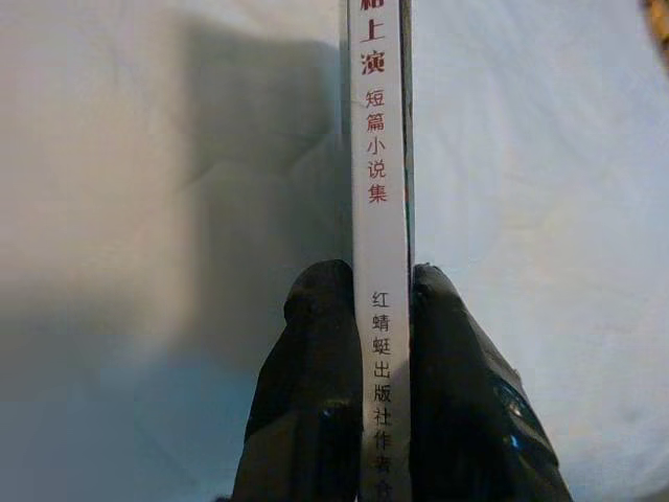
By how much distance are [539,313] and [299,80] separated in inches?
7.24

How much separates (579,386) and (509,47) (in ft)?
0.77

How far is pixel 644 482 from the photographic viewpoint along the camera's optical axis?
275 millimetres

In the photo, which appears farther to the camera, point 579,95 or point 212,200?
point 579,95

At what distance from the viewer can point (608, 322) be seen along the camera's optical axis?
27.9 cm

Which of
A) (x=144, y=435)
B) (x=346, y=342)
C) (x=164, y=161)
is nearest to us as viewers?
(x=346, y=342)

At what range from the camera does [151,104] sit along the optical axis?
0.16 m

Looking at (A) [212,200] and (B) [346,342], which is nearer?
(B) [346,342]

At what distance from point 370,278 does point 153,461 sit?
0.338ft

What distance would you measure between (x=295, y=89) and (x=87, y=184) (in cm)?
9.9

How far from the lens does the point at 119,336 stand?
0.13 meters

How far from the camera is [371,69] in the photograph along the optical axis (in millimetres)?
74

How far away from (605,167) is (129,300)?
34.8 centimetres

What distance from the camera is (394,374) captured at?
0.223ft

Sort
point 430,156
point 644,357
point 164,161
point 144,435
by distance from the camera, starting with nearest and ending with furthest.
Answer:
1. point 144,435
2. point 164,161
3. point 430,156
4. point 644,357

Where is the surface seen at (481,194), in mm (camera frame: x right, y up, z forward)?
(83, 34, 243)

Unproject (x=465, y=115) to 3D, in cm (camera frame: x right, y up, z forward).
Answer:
(7.8, 8.3, 25.6)

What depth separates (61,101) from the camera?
0.465 feet

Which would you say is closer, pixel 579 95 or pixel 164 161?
pixel 164 161

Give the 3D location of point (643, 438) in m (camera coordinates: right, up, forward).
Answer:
(0.201, -0.122, 0.277)

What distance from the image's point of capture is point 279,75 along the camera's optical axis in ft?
0.63

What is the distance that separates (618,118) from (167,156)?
37.8 centimetres

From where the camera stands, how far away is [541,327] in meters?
0.24
